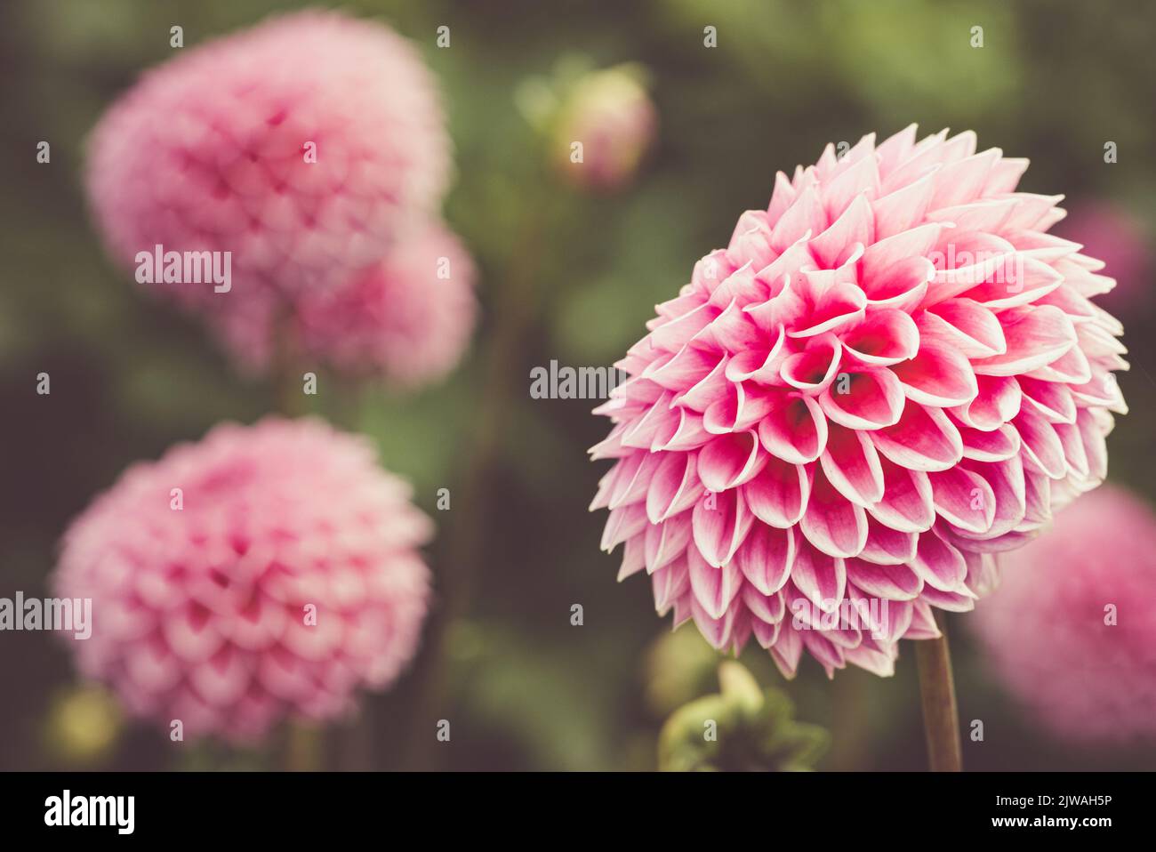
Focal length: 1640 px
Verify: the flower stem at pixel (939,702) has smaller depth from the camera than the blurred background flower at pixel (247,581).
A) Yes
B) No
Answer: A)
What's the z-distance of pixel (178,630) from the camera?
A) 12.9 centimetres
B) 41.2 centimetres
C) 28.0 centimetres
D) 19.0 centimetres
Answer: B)
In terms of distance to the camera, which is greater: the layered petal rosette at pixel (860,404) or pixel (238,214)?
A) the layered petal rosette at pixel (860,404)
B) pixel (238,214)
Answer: B)
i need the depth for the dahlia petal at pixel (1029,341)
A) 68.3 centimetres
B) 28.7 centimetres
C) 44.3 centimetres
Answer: B)
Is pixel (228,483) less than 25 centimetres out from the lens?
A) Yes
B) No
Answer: B)
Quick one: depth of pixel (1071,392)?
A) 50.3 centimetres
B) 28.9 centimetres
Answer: B)
